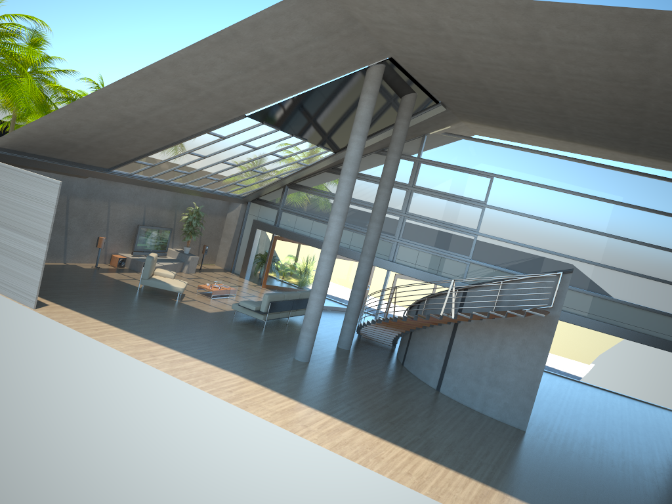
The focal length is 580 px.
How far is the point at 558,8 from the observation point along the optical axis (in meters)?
8.04

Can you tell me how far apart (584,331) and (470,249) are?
18.7 meters

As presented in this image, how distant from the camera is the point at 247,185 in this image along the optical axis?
2052 cm

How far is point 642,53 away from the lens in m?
8.87

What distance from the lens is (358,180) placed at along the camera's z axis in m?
19.9

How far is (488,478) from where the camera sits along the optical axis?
958 centimetres

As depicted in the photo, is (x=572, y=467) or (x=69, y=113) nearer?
(x=572, y=467)

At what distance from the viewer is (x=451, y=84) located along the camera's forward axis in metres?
13.9

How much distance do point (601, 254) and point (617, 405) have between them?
447 centimetres

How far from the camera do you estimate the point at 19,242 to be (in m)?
12.5

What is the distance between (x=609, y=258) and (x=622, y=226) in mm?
998

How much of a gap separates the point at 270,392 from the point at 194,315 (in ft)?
15.8

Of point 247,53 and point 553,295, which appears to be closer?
point 247,53

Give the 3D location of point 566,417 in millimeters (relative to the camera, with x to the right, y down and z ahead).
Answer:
(5716, 4106, 14421)

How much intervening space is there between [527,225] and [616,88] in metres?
7.14

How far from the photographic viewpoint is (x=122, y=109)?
41.4 ft

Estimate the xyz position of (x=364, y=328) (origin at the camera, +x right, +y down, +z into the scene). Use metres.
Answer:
(0.79, 2.11, 16.09)

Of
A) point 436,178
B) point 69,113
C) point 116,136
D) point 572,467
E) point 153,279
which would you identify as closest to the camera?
point 572,467

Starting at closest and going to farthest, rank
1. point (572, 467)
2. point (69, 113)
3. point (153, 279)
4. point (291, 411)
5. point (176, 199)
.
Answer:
point (291, 411)
point (572, 467)
point (69, 113)
point (153, 279)
point (176, 199)

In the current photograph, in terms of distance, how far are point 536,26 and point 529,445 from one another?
7900 millimetres

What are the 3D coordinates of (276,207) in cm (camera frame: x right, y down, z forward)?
(-222, -168, 2176)

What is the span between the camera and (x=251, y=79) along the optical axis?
12386 millimetres
